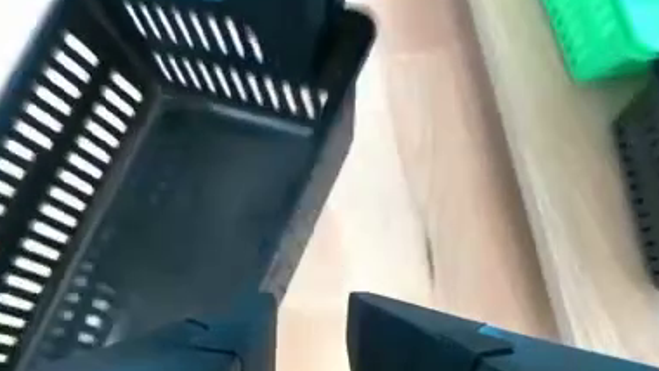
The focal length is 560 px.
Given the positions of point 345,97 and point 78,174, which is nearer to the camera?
point 345,97

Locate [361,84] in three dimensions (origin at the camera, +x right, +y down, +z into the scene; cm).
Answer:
(1.7, -5.8, 33.3)

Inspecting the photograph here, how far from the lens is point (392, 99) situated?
33.3 centimetres

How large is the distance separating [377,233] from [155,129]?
0.139m

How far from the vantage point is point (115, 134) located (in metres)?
0.217

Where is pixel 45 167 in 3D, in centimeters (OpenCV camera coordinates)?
(-10.4, -0.7, 19.6)

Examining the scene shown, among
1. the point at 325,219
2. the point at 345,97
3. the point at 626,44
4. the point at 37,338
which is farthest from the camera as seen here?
the point at 325,219

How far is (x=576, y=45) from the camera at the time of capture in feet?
0.969

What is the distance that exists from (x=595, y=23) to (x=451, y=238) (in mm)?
124

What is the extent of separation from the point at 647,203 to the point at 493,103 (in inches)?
3.98

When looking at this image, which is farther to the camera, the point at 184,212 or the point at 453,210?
the point at 453,210

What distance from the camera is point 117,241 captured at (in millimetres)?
212

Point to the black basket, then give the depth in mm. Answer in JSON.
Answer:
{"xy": [120, 201], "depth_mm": 217}

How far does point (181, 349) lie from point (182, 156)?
0.532ft

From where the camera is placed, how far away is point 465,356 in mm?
68

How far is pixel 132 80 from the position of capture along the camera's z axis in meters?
0.219

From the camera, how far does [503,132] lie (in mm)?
340

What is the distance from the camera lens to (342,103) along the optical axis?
0.169 metres
